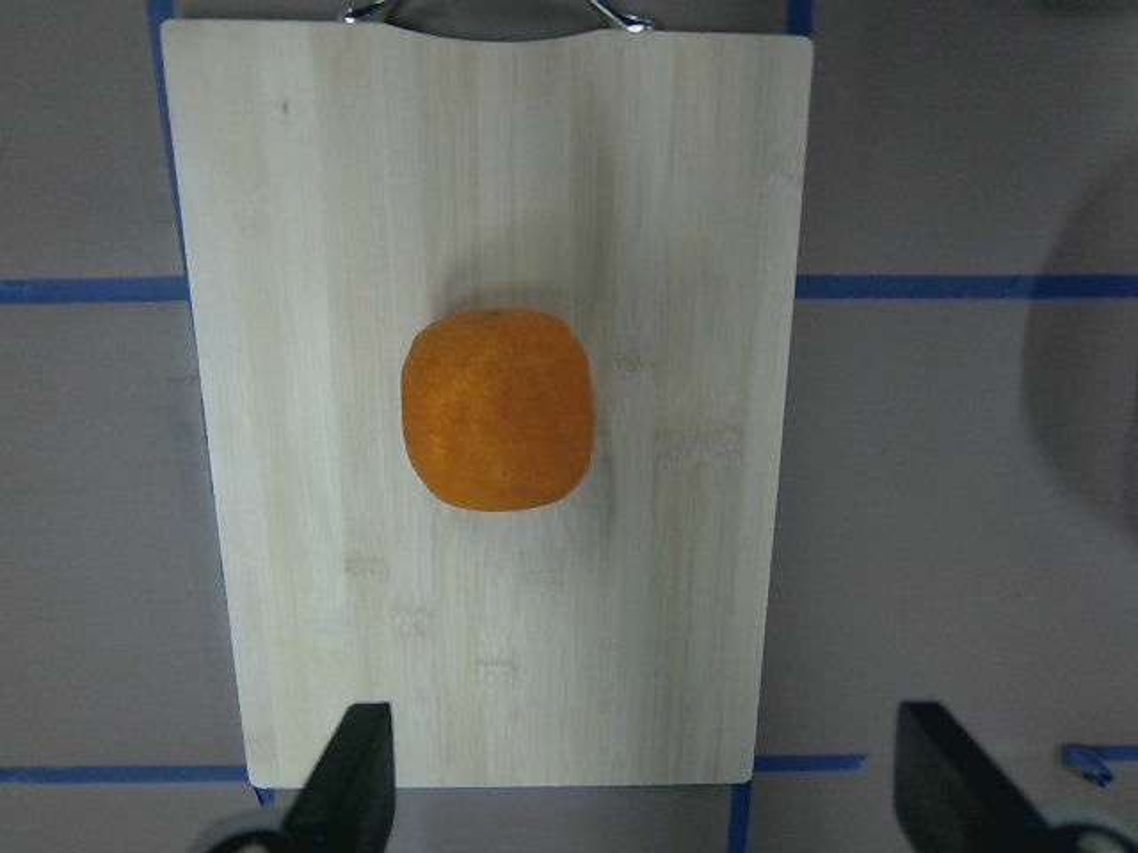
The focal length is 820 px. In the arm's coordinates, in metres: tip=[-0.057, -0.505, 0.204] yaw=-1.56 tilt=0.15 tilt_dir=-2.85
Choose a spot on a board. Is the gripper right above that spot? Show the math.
Board: at (384, 178)
Spot straight below the gripper: (585, 446)
Error right in the image ~ -0.075 m
Error up in the image ~ 0.111 m
Image right, in the arm's axes = (cos(yaw), sin(yaw)) = (cos(-1.56), sin(-1.56)) = (0.011, -1.000)
Image up, in the arm's axes = (-sin(yaw), cos(yaw)) = (1.000, 0.011)
Move = error right * image right + error up * image up = -0.075 * (0.011, -1.000) + 0.111 * (1.000, 0.011) = (0.110, 0.076) m
Target = tip + move = (-0.057, -0.505) + (0.110, 0.076) = (0.053, -0.429) m
Distance to move = sqrt(0.110**2 + 0.076**2) = 0.134 m
Lined up (within 0.02 m)? 0.134 >= 0.02, so no
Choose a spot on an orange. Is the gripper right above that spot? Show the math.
Orange: at (495, 381)
Spot straight below the gripper: (585, 446)
Error right in the image ~ -0.033 m
Error up in the image ~ 0.043 m
Image right, in the arm's axes = (cos(yaw), sin(yaw)) = (cos(-1.56), sin(-1.56)) = (0.011, -1.000)
Image up, in the arm's axes = (-sin(yaw), cos(yaw)) = (1.000, 0.011)
Move = error right * image right + error up * image up = -0.033 * (0.011, -1.000) + 0.043 * (1.000, 0.011) = (0.043, 0.033) m
Target = tip + move = (-0.057, -0.505) + (0.043, 0.033) = (-0.014, -0.472) m
Distance to move = sqrt(0.043**2 + 0.033**2) = 0.054 m
Lined up (within 0.02 m)? 0.054 >= 0.02, so no
